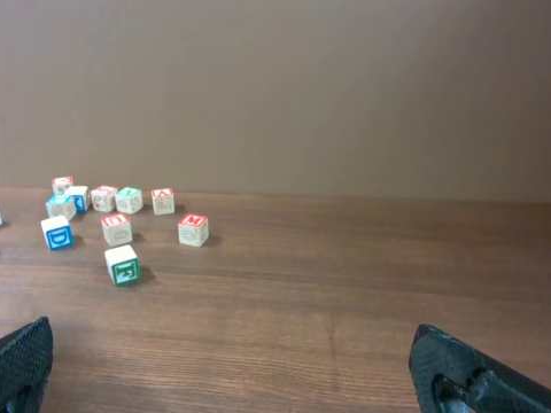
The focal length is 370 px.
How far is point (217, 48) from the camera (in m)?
0.54
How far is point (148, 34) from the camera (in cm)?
54.0
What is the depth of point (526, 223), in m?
0.54
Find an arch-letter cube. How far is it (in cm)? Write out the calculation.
Location: (193, 224)
Opposite edges: (193, 213), (193, 246)
Span in the image = 246 − 213 = 33 px
True span ≈ 4.2 cm
Depth = focal length × true span ÷ span in the image = 370 × 4.2 ÷ 33 = 47.1 cm
